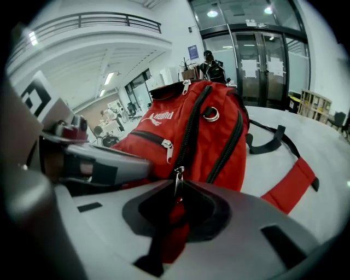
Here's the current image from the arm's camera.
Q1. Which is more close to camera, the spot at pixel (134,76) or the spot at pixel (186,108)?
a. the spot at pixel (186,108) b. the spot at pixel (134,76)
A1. a. the spot at pixel (186,108)

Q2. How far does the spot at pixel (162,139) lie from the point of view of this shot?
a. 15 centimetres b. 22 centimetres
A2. a. 15 centimetres

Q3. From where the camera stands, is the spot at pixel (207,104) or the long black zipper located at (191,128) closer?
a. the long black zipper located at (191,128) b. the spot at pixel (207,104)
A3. a. the long black zipper located at (191,128)

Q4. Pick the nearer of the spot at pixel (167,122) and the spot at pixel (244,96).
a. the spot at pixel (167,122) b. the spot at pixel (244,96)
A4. a. the spot at pixel (167,122)

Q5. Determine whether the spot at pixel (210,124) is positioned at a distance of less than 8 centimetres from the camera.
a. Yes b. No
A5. b. No

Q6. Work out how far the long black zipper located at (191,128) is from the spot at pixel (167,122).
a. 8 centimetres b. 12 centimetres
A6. a. 8 centimetres

